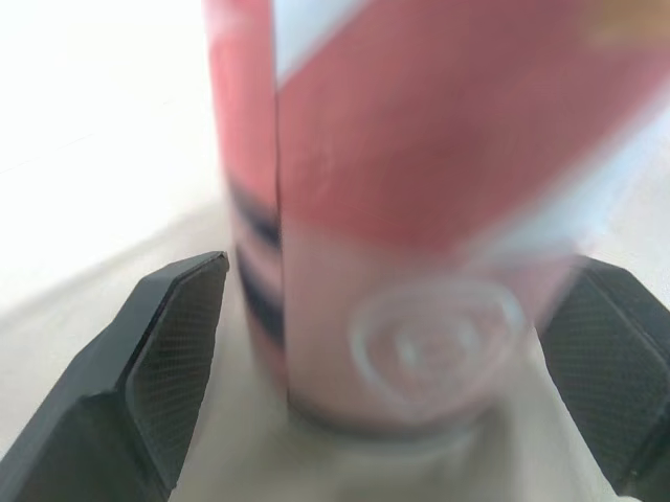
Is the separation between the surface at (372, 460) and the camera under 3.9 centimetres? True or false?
false
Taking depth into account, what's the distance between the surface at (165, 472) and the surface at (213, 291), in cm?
~3.2 centimetres
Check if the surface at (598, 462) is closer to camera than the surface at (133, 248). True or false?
true
